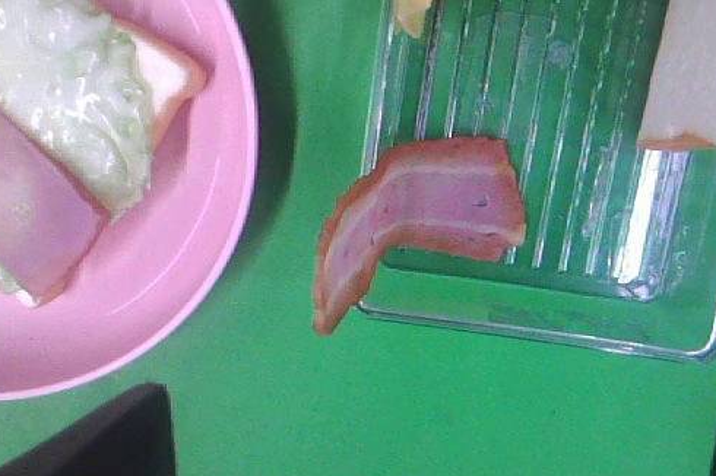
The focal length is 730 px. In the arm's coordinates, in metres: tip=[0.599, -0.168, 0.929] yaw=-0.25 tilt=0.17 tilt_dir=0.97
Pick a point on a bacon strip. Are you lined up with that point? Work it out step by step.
Bacon strip: at (437, 194)
Where the gripper would land: (414, 247)
Gap right in the picture ≈ 0.008 m
Gap up in the picture ≈ 0.020 m
Picture right, in the arm's axes = (cos(yaw), sin(yaw)) = (cos(-0.25), sin(-0.25)) = (0.969, -0.247)
Picture up, in the arm's axes = (-sin(yaw), cos(yaw)) = (0.247, 0.969)
Move = gap right × picture right + gap up × picture up = 0.008 × (0.969, -0.247) + 0.020 × (0.247, 0.969) = (0.013, 0.017) m
New position = tip + move = (0.599, -0.168) + (0.013, 0.017) = (0.612, -0.151) m
Distance to move = √(0.013² + 0.017²) = 0.021 m
Lined up (within 0.02 m)? 0.021 ≥ 0.02, so no
